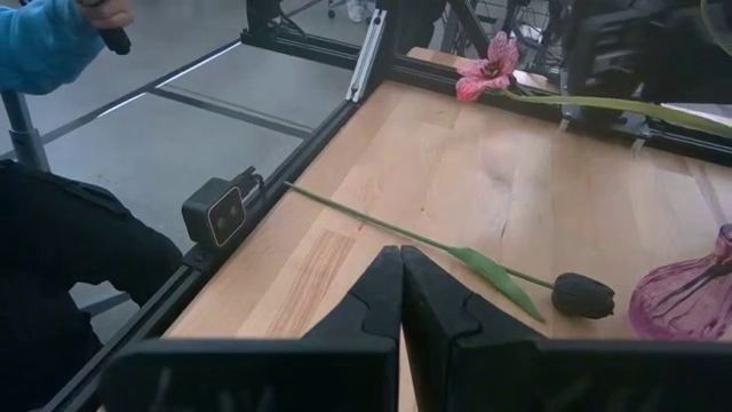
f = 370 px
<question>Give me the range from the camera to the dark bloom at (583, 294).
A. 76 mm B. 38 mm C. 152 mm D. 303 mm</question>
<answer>D</answer>
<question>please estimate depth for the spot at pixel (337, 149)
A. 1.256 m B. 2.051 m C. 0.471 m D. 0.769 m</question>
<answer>C</answer>
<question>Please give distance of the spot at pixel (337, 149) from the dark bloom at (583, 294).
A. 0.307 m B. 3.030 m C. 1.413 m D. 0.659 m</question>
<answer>A</answer>
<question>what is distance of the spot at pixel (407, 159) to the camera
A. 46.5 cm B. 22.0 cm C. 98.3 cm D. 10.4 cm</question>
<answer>A</answer>
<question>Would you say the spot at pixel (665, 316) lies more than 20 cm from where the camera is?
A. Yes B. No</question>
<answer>A</answer>
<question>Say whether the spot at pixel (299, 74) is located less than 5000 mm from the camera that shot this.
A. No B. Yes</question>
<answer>B</answer>
